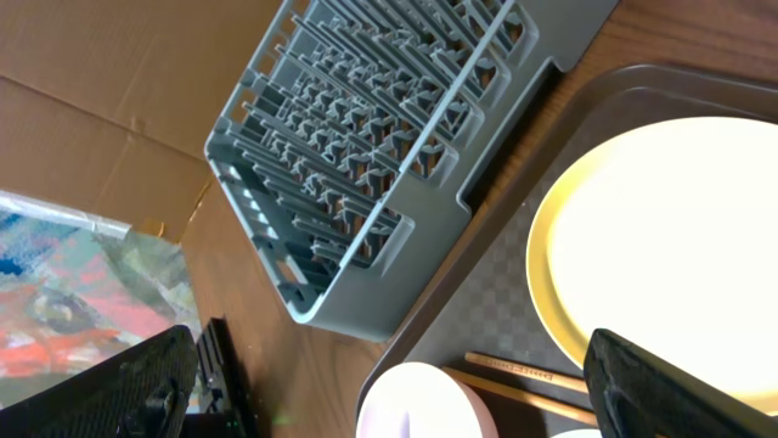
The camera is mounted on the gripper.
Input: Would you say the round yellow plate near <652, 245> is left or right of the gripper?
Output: Right.
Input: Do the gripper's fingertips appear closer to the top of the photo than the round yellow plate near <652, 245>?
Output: No.
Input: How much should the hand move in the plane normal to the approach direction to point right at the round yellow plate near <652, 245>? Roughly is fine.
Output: 18 centimeters right, 6 centimeters down.
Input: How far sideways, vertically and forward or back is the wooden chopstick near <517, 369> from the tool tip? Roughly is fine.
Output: 10 centimeters right, 16 centimeters down, 15 centimeters forward.
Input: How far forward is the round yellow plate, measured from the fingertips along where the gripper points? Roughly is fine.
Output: 16 centimeters.
